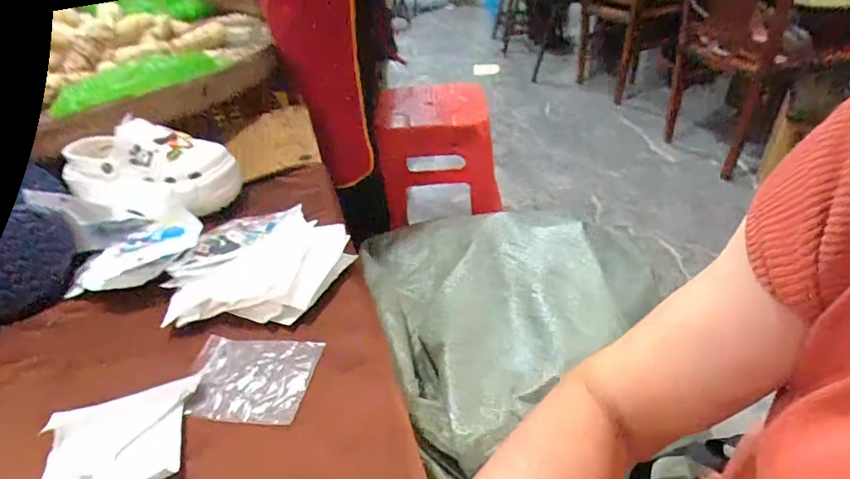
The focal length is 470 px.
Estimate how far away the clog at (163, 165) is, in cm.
65.8
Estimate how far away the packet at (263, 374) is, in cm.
43.1
